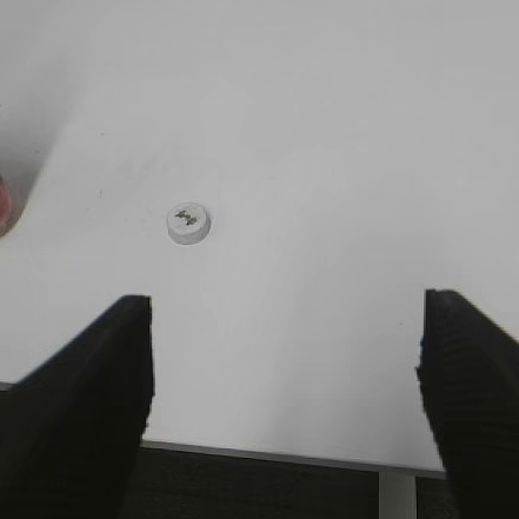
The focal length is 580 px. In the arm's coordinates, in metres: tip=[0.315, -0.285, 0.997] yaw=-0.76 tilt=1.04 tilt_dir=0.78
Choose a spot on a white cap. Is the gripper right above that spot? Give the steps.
White cap: at (187, 218)
Going straight down, the gripper lands at: (263, 515)
Gap right in the picture ~ -0.057 m
Gap up in the picture ~ 0.190 m
Picture right, in the arm's axes = (cos(yaw), sin(yaw)) = (cos(-0.76), sin(-0.76)) = (0.725, -0.689)
Picture up, in the arm's axes = (-sin(yaw), cos(yaw)) = (0.689, 0.725)
Move = gap right * picture right + gap up * picture up = -0.057 * (0.725, -0.689) + 0.190 * (0.689, 0.725) = (0.090, 0.177) m
Target = tip + move = (0.315, -0.285) + (0.090, 0.177) = (0.405, -0.108) m
Length of the move = sqrt(0.090**2 + 0.177**2) = 0.199 m
Lined up (within 0.02 m)? 0.199 >= 0.02, so no
